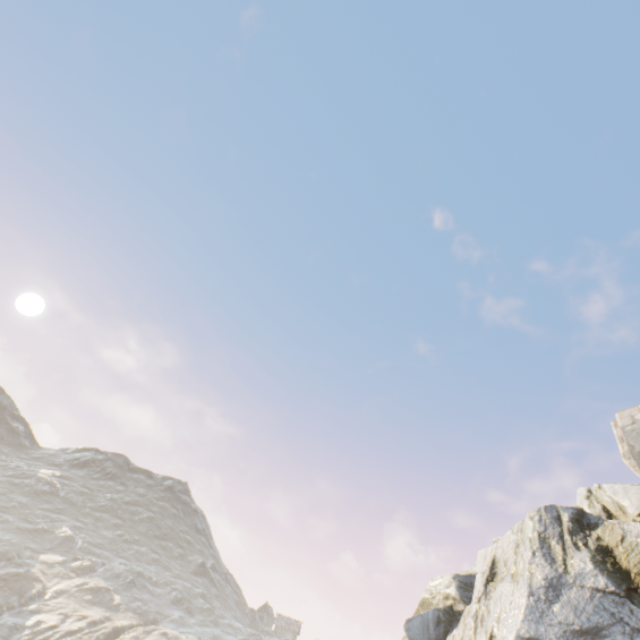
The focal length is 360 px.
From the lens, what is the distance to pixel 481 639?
15.2 metres

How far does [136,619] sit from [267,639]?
3181 centimetres

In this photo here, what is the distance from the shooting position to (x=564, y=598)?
44.2 feet

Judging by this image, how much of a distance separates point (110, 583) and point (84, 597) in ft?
25.8

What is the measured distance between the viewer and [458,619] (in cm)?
1968

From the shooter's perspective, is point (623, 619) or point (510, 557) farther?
point (510, 557)

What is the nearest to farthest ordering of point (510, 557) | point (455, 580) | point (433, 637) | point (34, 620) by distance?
point (510, 557), point (433, 637), point (455, 580), point (34, 620)

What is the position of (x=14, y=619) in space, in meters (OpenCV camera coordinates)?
(-32.95, 32.37, 37.15)

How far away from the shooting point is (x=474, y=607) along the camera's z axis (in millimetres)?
17145

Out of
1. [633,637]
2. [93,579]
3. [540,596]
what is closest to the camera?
[633,637]

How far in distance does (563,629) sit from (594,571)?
2453mm

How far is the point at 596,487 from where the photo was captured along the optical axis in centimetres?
1888

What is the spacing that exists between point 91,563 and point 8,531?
13465mm

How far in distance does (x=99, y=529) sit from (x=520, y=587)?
295 feet

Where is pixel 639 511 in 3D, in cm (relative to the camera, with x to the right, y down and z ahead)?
(1406, 852, 1568)

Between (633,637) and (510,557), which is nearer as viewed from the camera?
(633,637)

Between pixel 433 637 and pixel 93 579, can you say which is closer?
pixel 433 637

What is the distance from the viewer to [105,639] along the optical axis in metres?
40.7

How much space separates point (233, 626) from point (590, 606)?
7583cm

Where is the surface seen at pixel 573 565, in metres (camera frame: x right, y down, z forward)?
(10.19, 9.95, 14.16)

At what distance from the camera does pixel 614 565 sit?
14.1 meters

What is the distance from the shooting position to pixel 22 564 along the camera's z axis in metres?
47.5

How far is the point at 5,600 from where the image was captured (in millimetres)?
39836
